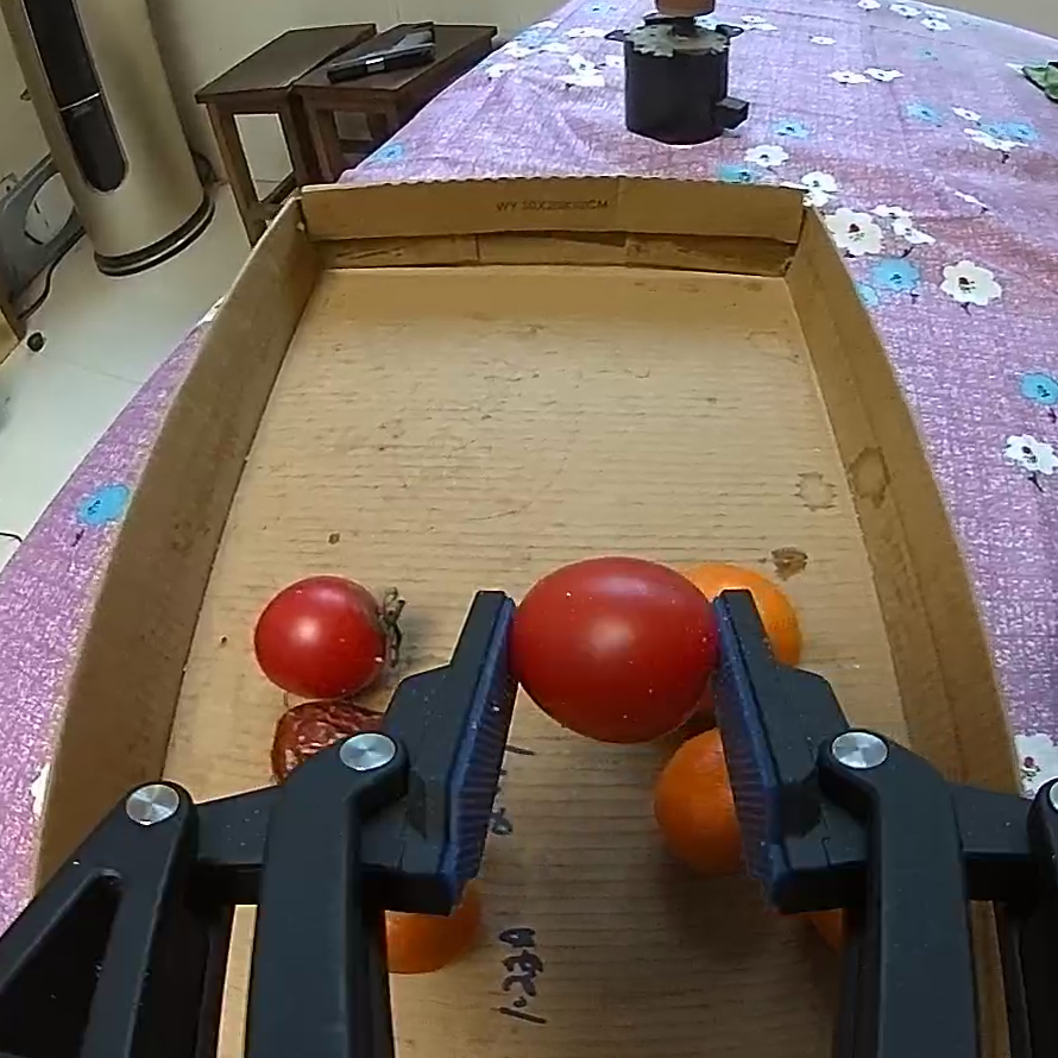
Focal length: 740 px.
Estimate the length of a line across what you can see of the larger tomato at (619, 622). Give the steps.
True size ≈ 2.9 cm
Edge pixels: (588, 737), (638, 558)
Apparent size = √((638 - 588)² + (737 - 558)²) = 186 px
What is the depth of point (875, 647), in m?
0.185
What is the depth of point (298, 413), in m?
0.231
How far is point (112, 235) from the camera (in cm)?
154.9
